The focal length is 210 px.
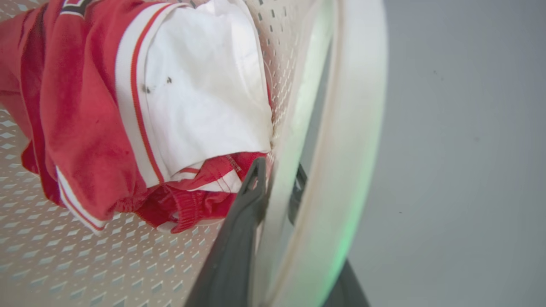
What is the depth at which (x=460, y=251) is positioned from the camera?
268mm

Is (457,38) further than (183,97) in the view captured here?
Yes

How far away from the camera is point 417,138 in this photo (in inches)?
11.02

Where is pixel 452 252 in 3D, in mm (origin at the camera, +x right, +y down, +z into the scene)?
(241, 135, 268)

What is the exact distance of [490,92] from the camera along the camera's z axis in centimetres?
28.3

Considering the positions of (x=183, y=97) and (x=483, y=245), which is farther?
(x=483, y=245)

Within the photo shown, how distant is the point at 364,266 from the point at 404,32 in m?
0.320

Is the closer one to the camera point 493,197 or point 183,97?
point 183,97

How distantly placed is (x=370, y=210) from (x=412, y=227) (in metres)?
0.061

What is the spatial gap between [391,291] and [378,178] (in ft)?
0.484

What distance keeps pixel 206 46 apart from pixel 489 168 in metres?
0.388

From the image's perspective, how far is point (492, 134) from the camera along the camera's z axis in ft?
0.922

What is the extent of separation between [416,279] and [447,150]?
17.7 cm

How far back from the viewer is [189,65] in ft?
0.536

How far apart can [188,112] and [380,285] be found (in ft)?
1.009

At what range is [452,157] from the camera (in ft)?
0.908

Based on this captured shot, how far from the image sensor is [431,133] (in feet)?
0.918

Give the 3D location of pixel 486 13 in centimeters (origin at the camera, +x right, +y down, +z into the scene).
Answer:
(31.7, -20.2, 28.6)

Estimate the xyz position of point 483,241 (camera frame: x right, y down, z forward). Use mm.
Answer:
(284, 122, 266)

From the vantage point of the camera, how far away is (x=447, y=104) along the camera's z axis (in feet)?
0.925

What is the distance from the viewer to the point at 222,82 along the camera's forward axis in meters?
0.165
